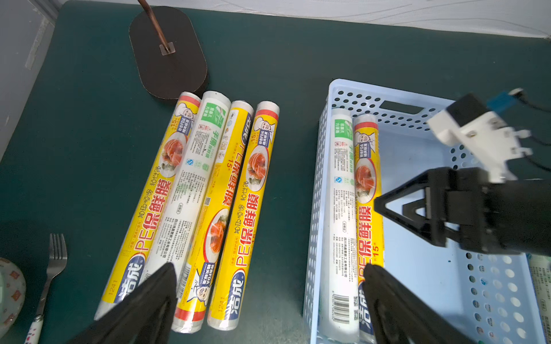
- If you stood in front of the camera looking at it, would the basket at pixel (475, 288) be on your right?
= no
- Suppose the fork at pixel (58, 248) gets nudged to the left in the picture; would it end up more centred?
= no
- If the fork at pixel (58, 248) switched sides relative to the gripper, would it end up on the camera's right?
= yes
